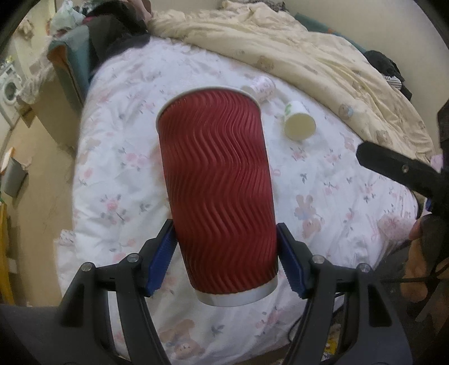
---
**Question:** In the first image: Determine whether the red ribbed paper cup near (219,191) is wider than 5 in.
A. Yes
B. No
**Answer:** B.

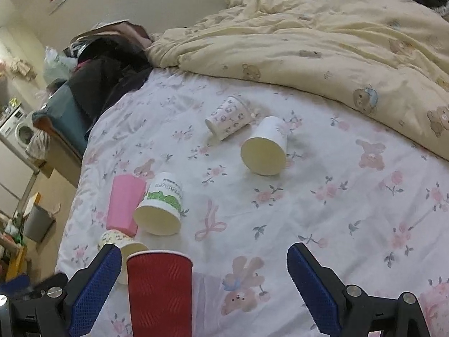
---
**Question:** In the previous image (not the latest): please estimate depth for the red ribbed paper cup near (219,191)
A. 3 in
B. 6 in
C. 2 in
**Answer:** A.

